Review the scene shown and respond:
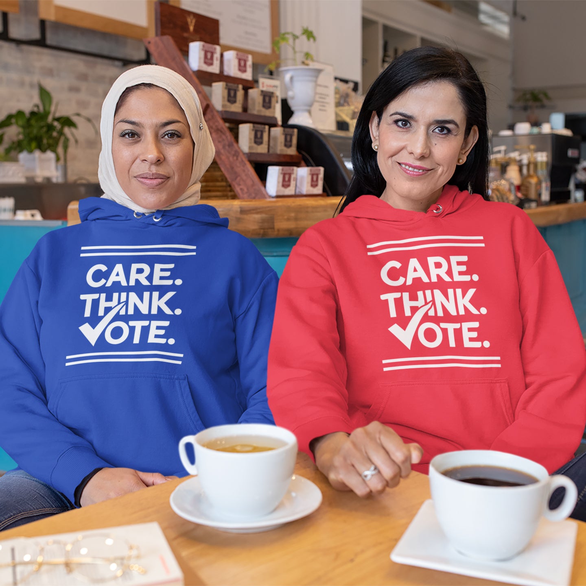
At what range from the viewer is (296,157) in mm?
2449

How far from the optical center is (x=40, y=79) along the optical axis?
15.7ft

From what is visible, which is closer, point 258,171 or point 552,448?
point 552,448

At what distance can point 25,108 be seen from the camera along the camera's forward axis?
470 cm

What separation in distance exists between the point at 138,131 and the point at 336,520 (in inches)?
36.4

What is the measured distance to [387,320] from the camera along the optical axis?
1.15m

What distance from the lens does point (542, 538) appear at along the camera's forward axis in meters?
0.63

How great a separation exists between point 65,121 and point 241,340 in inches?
136

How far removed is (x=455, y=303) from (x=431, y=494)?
0.57m

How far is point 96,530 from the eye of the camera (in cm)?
62

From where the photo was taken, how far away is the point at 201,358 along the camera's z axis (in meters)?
1.28

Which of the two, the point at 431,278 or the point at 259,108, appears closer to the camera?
the point at 431,278

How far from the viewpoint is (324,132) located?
2641mm

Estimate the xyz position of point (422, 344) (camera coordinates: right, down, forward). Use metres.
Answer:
(0.22, 0.09, 1.13)

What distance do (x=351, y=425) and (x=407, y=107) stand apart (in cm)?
60

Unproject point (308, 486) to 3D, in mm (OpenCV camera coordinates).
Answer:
(18, 217, 753)

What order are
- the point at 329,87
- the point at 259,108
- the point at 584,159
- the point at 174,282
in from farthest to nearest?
1. the point at 584,159
2. the point at 329,87
3. the point at 259,108
4. the point at 174,282

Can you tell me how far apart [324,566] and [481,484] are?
6.4 inches

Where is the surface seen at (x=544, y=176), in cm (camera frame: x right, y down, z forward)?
(148, -69, 396)

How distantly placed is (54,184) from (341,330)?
3277mm

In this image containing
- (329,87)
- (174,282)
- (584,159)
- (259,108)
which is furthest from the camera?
(584,159)

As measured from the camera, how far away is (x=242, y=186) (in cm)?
219

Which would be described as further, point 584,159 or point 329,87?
point 584,159
